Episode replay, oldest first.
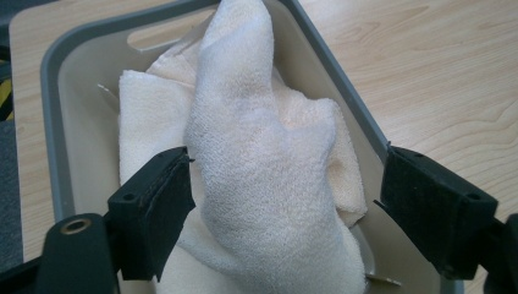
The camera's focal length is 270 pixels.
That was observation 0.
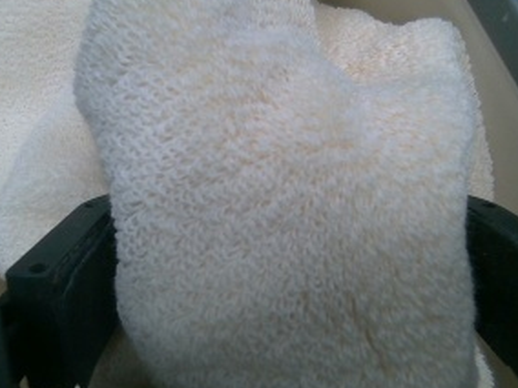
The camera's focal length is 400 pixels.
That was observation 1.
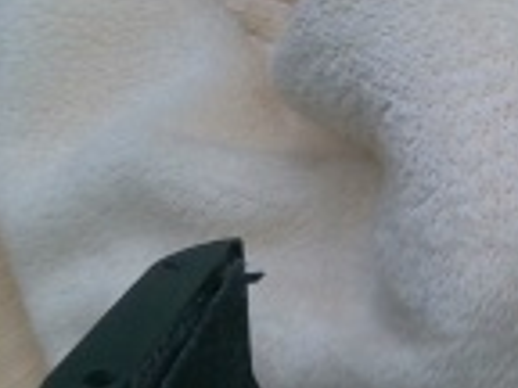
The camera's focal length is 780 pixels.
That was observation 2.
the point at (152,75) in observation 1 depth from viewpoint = 73mm.
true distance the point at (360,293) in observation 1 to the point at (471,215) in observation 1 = 32mm.
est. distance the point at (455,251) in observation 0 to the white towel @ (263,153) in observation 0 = 82mm.
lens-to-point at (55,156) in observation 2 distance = 229mm.
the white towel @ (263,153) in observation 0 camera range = 129mm.
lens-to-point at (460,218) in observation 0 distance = 65mm.
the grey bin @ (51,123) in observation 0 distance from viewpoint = 167mm.
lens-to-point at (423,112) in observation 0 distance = 272mm.
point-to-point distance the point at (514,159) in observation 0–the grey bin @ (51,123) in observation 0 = 387mm.
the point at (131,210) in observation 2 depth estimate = 217mm.
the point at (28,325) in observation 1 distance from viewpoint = 64mm.
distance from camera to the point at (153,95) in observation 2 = 235mm.
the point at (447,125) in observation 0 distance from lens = 267mm.
